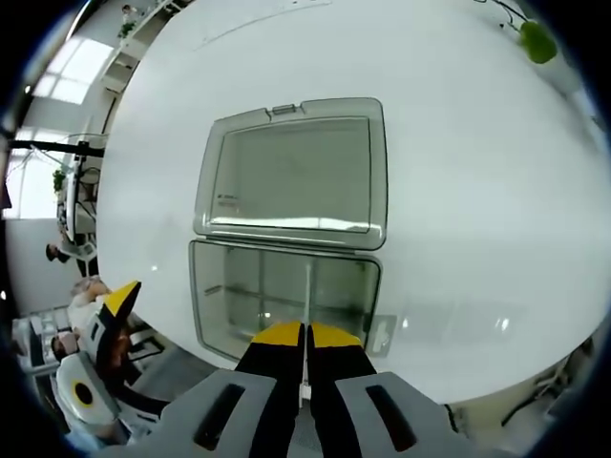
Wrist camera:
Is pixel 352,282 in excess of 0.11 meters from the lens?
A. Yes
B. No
A
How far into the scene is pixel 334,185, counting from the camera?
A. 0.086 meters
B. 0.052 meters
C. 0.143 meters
C
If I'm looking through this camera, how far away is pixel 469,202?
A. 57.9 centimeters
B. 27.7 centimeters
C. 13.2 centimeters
C
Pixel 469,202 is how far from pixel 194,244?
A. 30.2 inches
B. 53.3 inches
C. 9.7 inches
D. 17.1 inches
C
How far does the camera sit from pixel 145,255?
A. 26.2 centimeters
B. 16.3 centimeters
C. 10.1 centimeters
A
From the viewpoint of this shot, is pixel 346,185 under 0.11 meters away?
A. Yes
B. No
B
